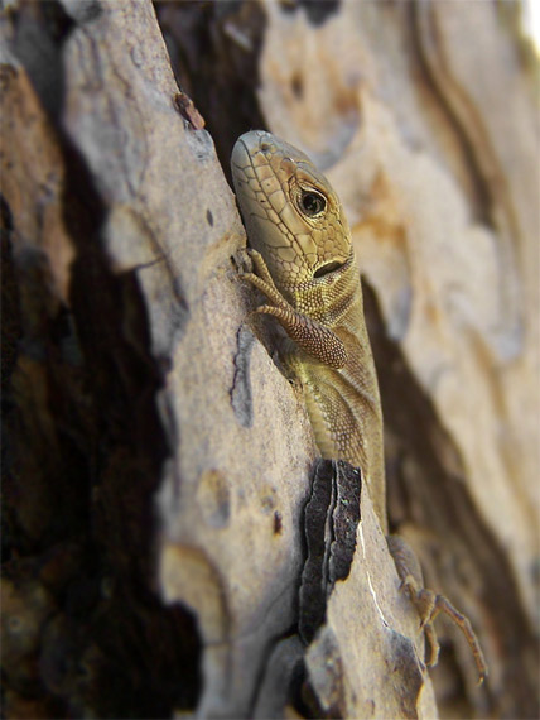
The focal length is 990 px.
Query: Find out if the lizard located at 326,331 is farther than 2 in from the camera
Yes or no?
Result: yes
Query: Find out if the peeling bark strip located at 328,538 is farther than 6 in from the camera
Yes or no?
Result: no
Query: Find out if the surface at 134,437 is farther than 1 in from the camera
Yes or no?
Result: yes
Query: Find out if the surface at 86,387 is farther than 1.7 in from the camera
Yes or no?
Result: yes
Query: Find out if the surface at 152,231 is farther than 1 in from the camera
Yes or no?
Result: yes
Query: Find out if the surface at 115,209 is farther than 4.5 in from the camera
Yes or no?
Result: no
